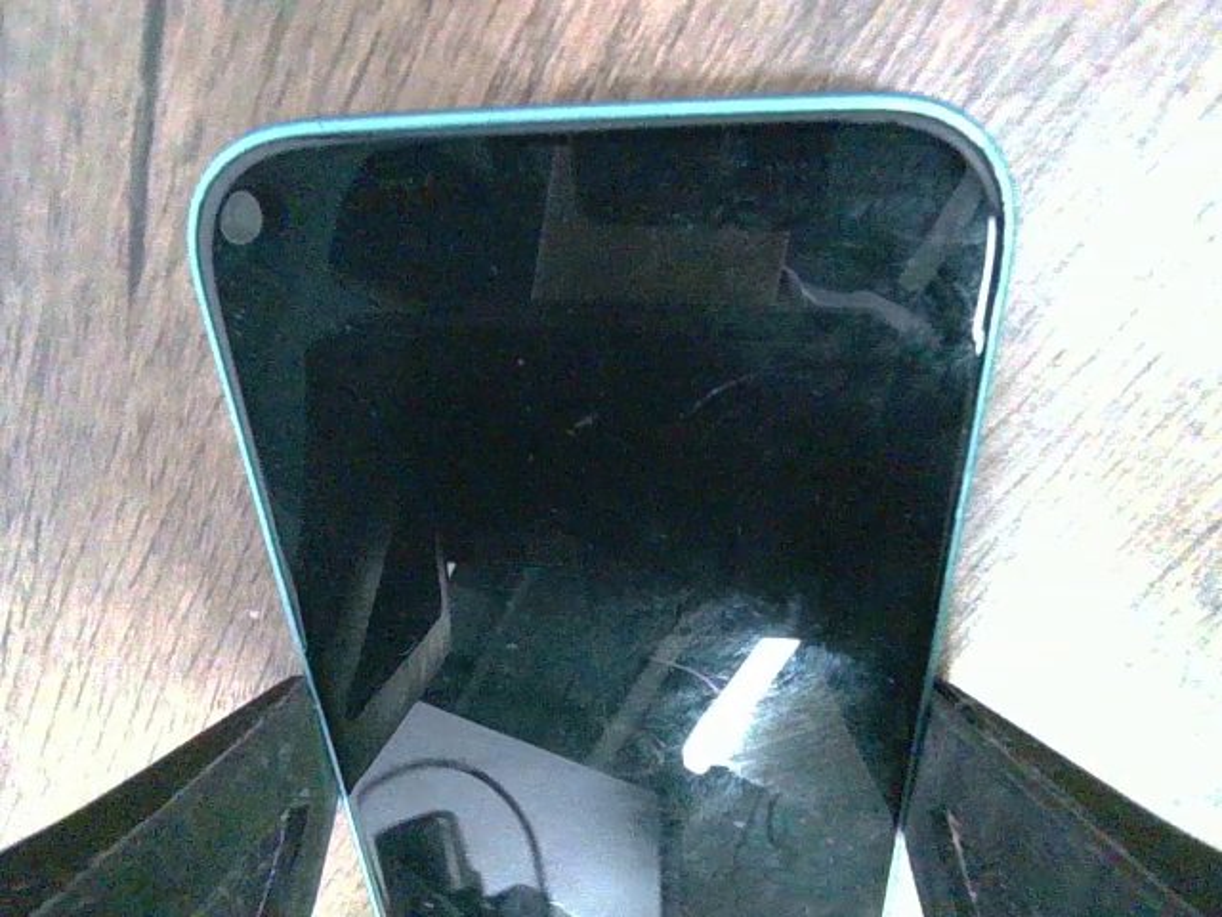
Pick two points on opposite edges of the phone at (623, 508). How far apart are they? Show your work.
Actual size ≈ 7.5 cm
Endpoints: (260, 516), (960, 502)
Apparent size = √((960 − 260)² + (516 − 502)²) = 700 px
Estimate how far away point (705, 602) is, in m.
0.081
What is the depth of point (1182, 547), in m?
0.082
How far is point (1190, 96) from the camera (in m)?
0.062
